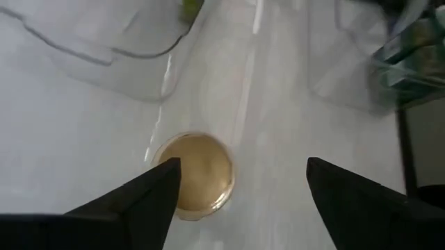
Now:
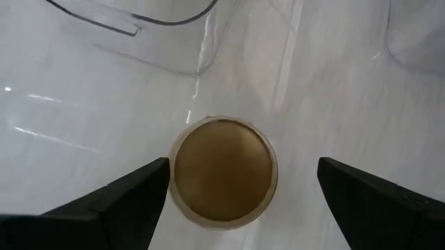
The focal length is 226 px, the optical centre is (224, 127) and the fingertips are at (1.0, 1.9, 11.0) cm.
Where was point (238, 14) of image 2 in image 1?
[197, 55]
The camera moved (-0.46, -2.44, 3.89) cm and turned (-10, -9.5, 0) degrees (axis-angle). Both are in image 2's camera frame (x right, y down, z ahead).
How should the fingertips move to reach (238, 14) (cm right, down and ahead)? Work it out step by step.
Match in image 1: (197, 55)
Lens distortion: small
Without the rotation = (197, 55) rotated by (10, 9.5, 0) degrees = (234, 9)
Shift in y = 9 - 14 = -5 px, too small to triangulate
Depth by eye ~ 25.4 cm
Right of the camera = (x - centre x) * depth / focal length = (238 - 224) * 25.4 / 226 = 1.6 cm
Down from the camera = (y - centre y) * depth / focal length = (14 - 127) * 25.4 / 226 = -12.7 cm
From the fingertips = (right, down, depth) - fingertips = (1.6, -12.7, 25.4) - (1.0, 1.9, 11.0) = (0.6, -14.6, 14.4) cm
Between the fingers? no
